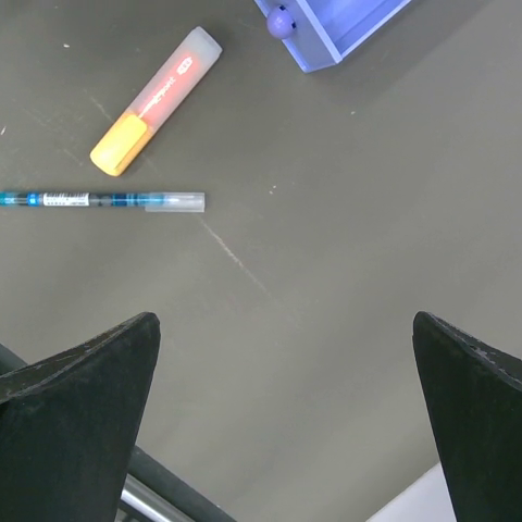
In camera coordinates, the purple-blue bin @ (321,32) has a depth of 9 inches.
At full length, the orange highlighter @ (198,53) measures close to 5 inches.
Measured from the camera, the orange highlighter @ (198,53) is 11 inches away.
